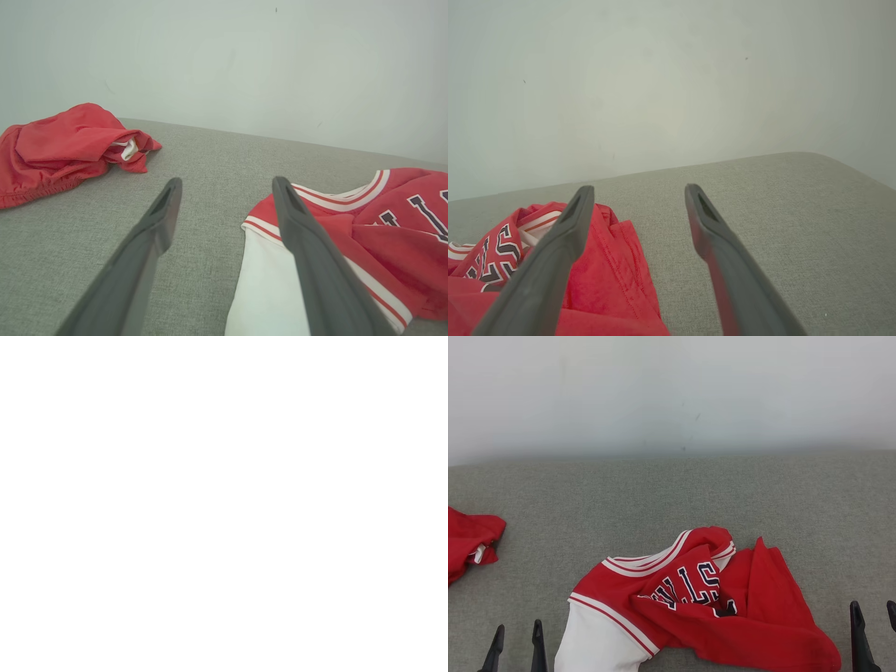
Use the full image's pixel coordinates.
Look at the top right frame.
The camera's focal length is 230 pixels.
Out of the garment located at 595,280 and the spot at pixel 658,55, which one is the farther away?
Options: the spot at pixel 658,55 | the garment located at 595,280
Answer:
the spot at pixel 658,55
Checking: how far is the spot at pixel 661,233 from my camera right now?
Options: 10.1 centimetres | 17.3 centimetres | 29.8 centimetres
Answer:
29.8 centimetres
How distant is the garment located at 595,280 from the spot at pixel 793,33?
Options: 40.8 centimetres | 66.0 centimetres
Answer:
66.0 centimetres
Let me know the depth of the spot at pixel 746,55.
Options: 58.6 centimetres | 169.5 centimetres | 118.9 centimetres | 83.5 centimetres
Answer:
58.6 centimetres
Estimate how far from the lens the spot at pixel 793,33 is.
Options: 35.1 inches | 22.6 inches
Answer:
22.6 inches
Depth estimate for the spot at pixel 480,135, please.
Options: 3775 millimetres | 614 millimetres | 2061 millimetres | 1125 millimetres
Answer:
614 millimetres
